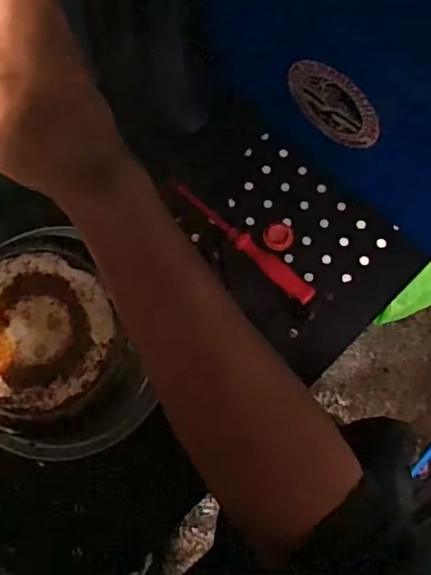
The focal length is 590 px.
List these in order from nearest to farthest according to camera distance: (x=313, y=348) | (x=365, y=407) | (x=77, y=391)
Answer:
(x=77, y=391) < (x=313, y=348) < (x=365, y=407)

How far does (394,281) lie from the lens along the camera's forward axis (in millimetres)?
576

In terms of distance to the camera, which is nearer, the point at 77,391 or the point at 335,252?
the point at 77,391

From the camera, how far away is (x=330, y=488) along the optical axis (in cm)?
28.5

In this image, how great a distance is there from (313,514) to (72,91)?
0.701 ft

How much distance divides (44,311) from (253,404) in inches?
9.03

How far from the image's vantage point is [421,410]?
1.984 metres

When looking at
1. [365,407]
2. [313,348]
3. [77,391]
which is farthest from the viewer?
[365,407]

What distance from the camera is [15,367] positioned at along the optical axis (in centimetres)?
44.4

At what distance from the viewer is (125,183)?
24.9 cm

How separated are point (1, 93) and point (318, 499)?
0.221 metres

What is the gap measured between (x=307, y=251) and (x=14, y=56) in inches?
15.16

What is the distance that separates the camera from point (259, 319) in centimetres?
53.9

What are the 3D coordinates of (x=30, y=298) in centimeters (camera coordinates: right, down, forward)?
(-14.3, 0.8, 45.2)

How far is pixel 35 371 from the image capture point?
0.444 m

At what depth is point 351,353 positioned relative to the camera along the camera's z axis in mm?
2037

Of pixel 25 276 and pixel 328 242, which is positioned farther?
pixel 328 242

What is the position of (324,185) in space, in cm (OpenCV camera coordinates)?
(10.3, -9.7, 56.7)

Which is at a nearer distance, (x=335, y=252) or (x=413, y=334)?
(x=335, y=252)

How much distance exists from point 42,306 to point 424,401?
69.38 inches

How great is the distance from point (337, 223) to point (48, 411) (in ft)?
0.997

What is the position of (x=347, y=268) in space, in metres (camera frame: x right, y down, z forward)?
(0.120, -0.018, 0.553)

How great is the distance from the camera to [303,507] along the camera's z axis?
280mm
